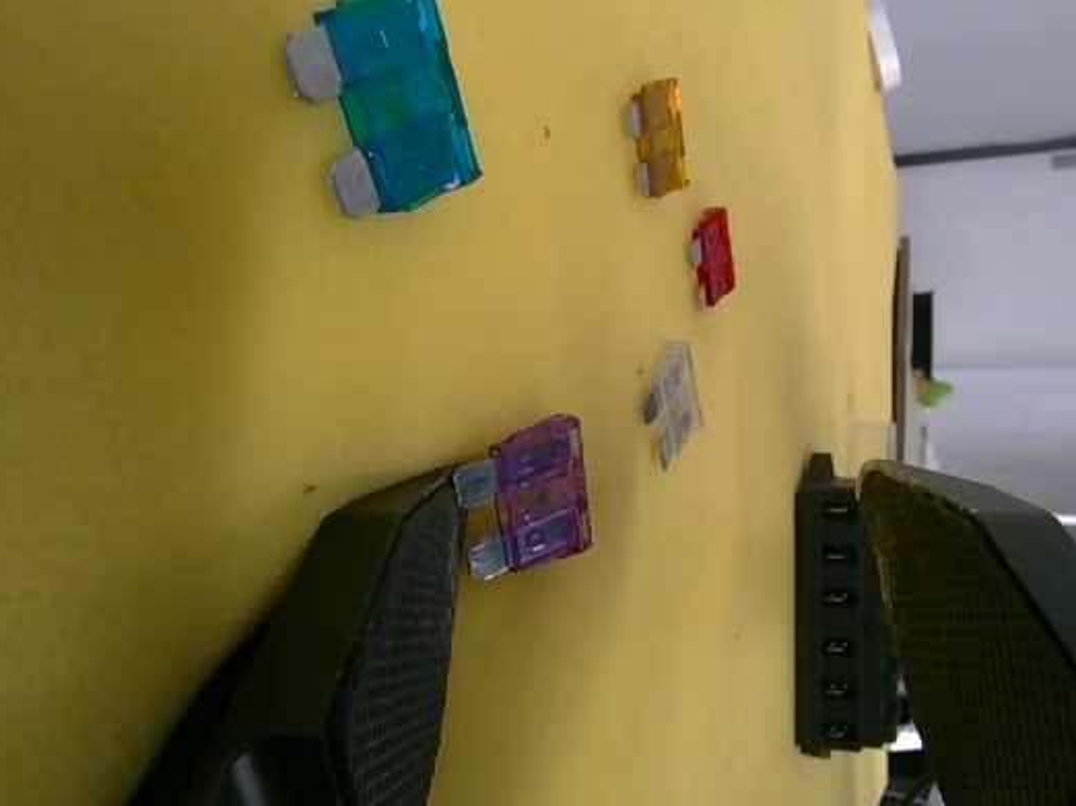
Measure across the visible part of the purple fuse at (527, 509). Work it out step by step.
Physical size ≈ 1.6 cm
Opposite edges: (514, 435), (537, 563)
Size in the image = √((537 − 514)² + (563 − 435)²) = 130 px
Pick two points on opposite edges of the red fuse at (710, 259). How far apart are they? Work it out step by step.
Physical size ≈ 1.9 cm
Opposite edges: (704, 212), (717, 301)
Size in the image = √((717 − 704)² + (301 − 212)²) = 90 px
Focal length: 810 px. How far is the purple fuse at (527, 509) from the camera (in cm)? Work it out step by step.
Distance from the camera = focal length × physical size ÷ size in the image = 810 × 1.6 ÷ 130 = 10.0 cm
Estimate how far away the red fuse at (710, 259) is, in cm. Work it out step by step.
Distance from the camera = focal length × physical size ÷ size in the image = 810 × 1.9 ÷ 90 = 17.1 cm
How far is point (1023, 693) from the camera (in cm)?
6.3
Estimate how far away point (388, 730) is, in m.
0.067
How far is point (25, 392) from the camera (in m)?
0.052
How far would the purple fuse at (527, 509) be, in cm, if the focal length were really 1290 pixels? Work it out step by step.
Distance from the camera = focal length × physical size ÷ size in the image = 1290 × 1.6 ÷ 130 = 15.9 cm
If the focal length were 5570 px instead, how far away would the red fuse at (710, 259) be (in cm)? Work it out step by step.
Distance from the camera = focal length × physical size ÷ size in the image = 5570 × 1.9 ÷ 90 = 117.6 cm
